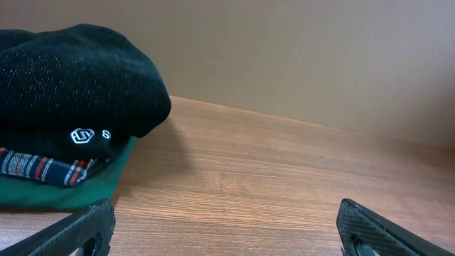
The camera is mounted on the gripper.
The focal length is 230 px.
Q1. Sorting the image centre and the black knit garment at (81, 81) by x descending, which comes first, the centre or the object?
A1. The centre.

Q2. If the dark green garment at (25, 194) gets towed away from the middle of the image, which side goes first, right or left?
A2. Left.

